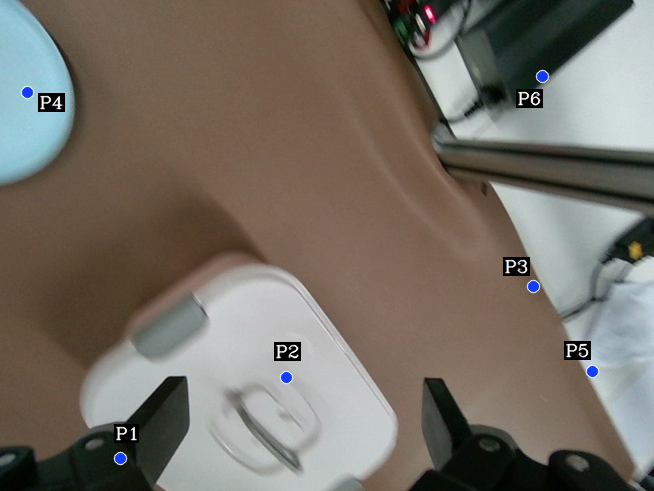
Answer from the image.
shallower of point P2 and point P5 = point P2
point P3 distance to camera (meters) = 0.739
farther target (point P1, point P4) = point P4
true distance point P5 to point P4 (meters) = 1.109
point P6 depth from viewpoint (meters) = 0.543
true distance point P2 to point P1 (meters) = 0.329
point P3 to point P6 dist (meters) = 0.377
